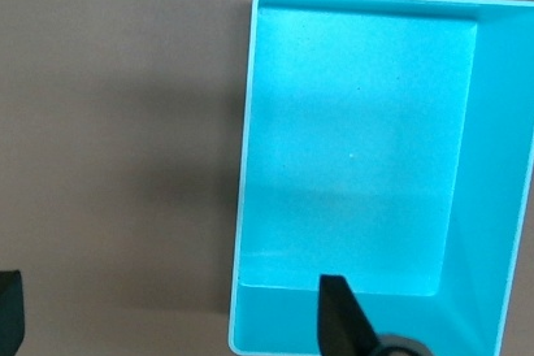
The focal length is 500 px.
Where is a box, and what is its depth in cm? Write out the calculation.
Position in the image: (511, 181)
Opposite edges: (242, 168), (529, 188)
Size in the image = sqrt((529 - 242)^2 + (188 - 168)^2) = 288 px
Real size ≈ 25.4 cm
Distance = focal length * real size / size in the image = 500 * 25.4 / 288 = 44.1 cm
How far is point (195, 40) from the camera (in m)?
0.494
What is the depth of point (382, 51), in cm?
49.5
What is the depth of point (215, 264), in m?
0.535
